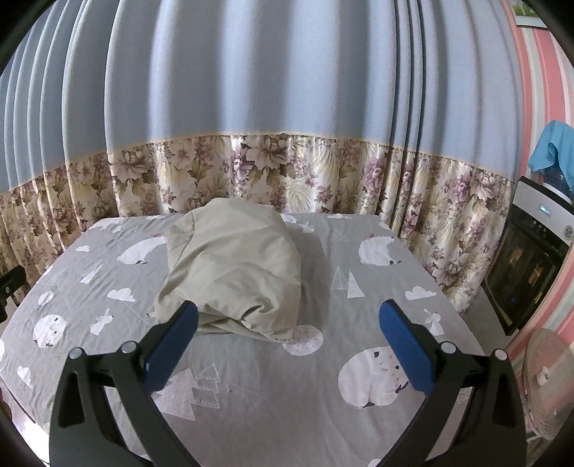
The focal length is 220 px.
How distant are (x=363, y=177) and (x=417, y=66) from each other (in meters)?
0.458

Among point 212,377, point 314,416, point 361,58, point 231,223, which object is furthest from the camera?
point 361,58

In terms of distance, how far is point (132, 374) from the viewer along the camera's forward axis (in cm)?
4.9

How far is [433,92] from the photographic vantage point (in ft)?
1.667

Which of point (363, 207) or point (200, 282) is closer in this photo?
point (200, 282)

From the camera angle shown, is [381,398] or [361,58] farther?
[361,58]

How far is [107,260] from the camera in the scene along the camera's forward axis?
417 millimetres

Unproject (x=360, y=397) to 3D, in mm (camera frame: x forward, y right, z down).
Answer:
(211, 90, 200)

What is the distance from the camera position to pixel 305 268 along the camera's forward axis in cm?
44.2

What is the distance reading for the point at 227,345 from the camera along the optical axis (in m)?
0.279

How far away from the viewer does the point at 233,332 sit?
30.0 centimetres

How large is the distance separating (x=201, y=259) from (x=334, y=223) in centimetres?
41.4

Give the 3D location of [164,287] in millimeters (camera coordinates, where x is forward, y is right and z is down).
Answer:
(286, -183, 77)

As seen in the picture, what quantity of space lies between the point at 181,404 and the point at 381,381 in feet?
0.847

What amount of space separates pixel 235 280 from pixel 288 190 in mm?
531

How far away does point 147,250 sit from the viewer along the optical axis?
1.554ft

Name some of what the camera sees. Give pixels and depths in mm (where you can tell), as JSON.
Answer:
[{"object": "dark appliance", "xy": [531, 259]}, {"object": "garment", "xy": [237, 273], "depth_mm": 296}, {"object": "sheet", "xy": [287, 388], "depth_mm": 227}, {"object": "fan", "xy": [545, 377]}]

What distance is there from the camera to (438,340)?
271 millimetres
